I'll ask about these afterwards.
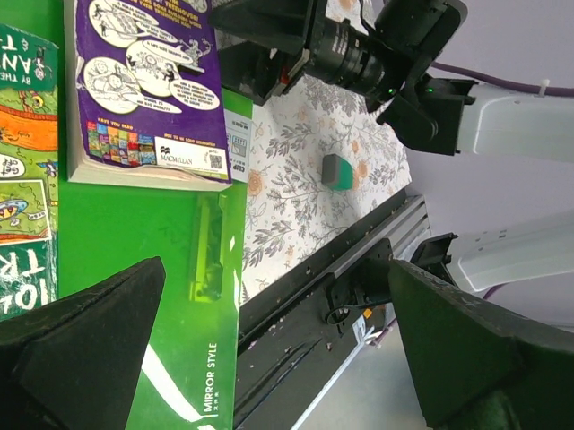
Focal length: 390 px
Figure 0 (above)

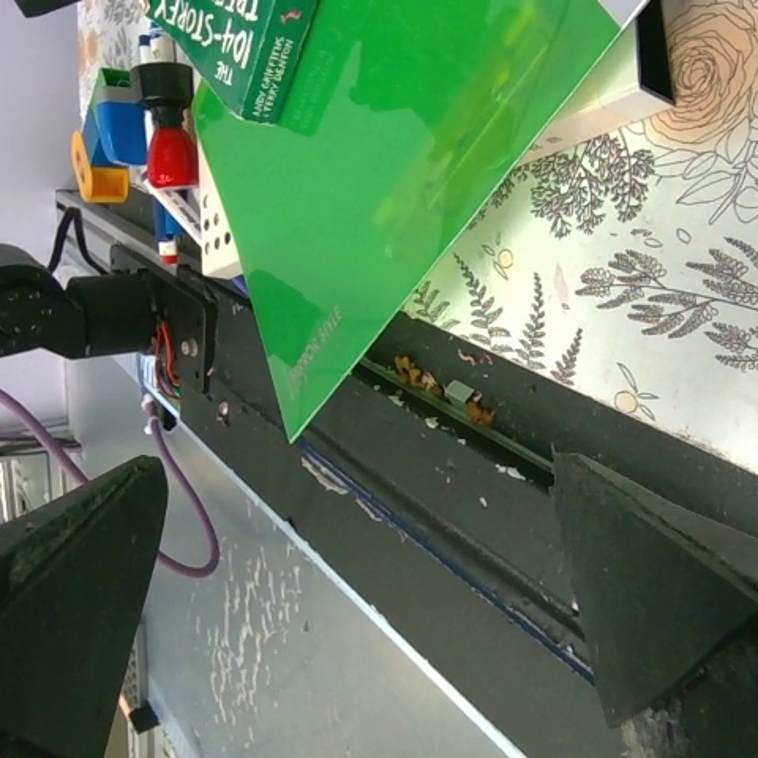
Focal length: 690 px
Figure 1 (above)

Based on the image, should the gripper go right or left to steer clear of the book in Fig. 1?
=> left
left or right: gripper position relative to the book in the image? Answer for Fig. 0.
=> right
